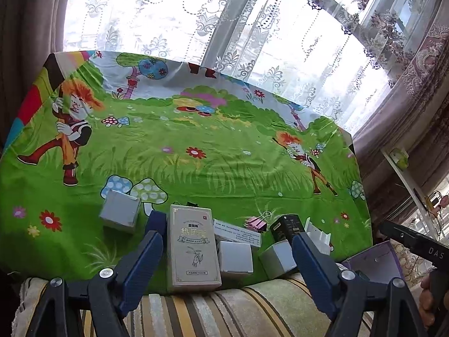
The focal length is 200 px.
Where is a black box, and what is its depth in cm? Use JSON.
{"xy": [286, 227], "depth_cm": 28.9}
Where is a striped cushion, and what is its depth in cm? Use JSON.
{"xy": [224, 323], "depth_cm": 14.3}
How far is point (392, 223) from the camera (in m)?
0.167
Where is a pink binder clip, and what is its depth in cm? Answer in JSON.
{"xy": [256, 224], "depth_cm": 29.2}
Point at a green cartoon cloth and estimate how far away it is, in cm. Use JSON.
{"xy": [197, 163], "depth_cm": 36.3}
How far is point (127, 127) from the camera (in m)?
0.357
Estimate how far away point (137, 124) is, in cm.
37.2
